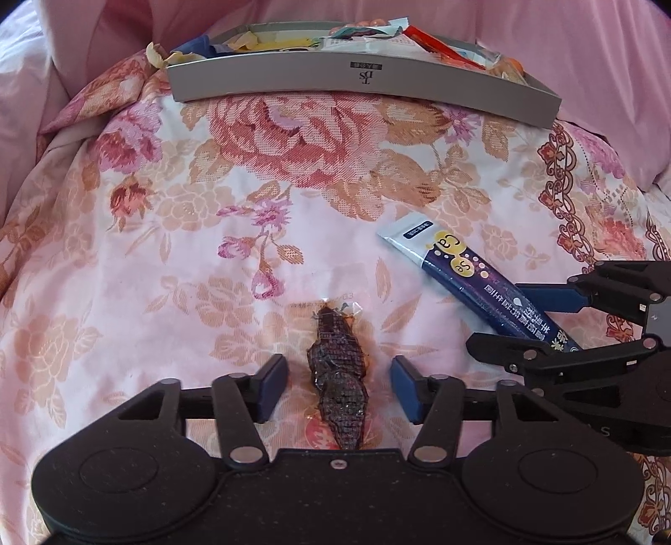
true distance the spot at pixel (444,113) to the spot at pixel (541,191) (mm): 121
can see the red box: Nope.
further back: the spot at pixel (147,185) or the spot at pixel (378,512): spot at pixel (147,185)
grey curved-fronted cardboard box position in the image: (361,78)
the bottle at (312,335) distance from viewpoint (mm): Not visible.
